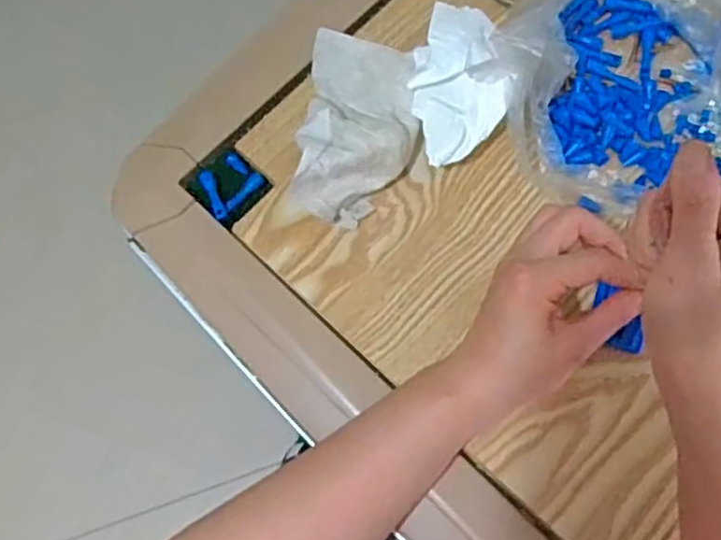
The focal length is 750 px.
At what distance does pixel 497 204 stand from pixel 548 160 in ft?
0.142

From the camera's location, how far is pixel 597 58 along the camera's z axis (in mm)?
500

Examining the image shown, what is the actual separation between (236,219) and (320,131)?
0.277 ft

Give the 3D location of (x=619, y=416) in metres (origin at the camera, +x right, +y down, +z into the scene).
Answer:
(0.156, 0.087, 0.441)

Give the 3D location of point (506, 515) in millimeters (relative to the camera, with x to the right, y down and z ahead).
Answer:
(87, 144, 441)

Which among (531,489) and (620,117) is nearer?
(531,489)

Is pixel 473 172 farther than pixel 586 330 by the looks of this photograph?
Yes

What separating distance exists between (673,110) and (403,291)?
220mm

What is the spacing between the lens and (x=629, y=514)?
16.77 inches

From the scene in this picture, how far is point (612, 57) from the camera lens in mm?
501

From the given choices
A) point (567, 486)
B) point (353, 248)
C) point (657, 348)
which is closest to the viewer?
point (657, 348)

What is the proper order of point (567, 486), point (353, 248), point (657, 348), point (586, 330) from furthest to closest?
point (353, 248)
point (567, 486)
point (586, 330)
point (657, 348)

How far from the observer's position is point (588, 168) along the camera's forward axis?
0.478 m

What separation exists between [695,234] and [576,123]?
0.644 feet

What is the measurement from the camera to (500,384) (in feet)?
1.305

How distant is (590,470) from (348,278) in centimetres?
18.6

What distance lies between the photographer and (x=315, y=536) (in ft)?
1.275

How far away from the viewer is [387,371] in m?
0.459

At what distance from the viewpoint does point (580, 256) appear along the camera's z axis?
393 millimetres

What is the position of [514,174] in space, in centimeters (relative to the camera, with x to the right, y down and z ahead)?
(10.3, -6.4, 48.6)

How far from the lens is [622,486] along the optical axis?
431 millimetres

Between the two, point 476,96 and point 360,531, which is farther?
point 476,96

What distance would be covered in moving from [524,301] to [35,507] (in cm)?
119.8
